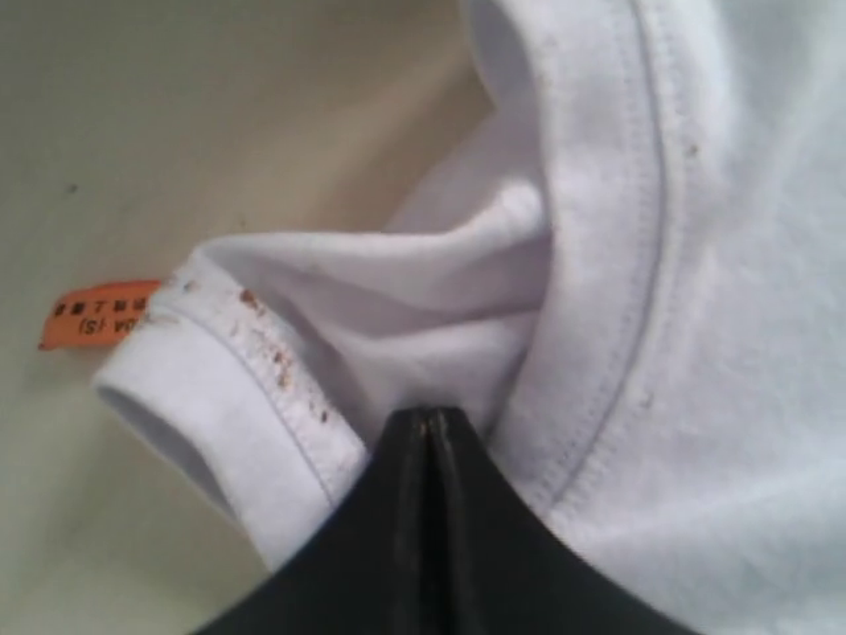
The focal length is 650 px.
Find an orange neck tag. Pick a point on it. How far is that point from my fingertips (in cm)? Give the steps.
Where the fingertips would meet: pixel (429, 462), depth: about 12.0 cm
Orange neck tag: pixel (101, 310), depth: about 14.7 cm
Forward = object depth - fingertip depth = 14.7 - 12.0 = 2.7 cm
Right of the fingertips: about -7.3 cm
Down from the fingertips: about -2.7 cm
Distance = sqrt(forward^2 + right^2 + down^2) = sqrt(2.7^2 + (-7.3)^2 + (-2.7)^2) = 8.2 cm
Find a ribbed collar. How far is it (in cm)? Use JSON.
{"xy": [225, 396], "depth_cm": 12.4}
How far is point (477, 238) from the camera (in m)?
0.129
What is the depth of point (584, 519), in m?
0.123
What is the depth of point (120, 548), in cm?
13.8
